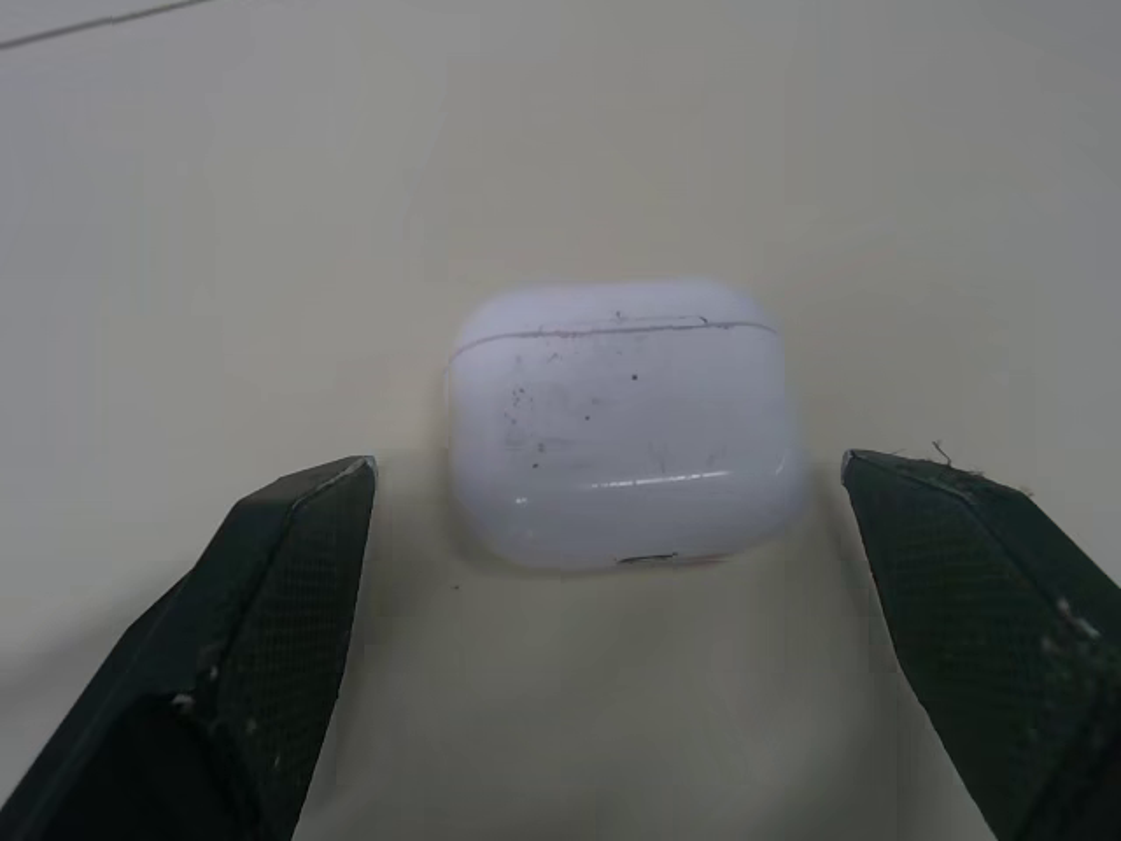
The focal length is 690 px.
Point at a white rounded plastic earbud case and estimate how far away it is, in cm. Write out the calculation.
Position in the image: (624, 430)
Edges: (450, 433), (791, 417)
Size in the image = sqrt((791 - 450)^2 + (433 - 417)^2) = 341 px
Real size: about 4.8 cm
Depth = focal length * real size / size in the image = 690 * 4.8 / 341 = 9.7 cm
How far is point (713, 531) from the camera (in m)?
0.09
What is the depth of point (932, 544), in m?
0.08
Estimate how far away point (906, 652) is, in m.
0.08
